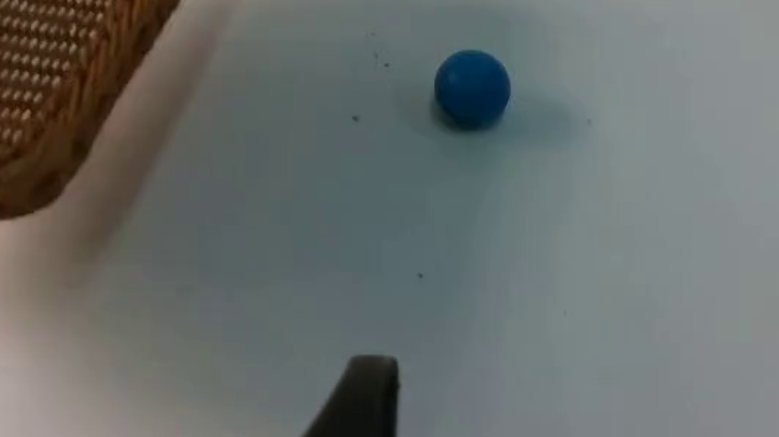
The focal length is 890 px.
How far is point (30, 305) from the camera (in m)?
0.442
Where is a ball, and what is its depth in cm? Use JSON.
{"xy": [474, 89], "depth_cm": 48.4}
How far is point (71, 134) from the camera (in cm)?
38.0
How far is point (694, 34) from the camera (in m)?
0.555
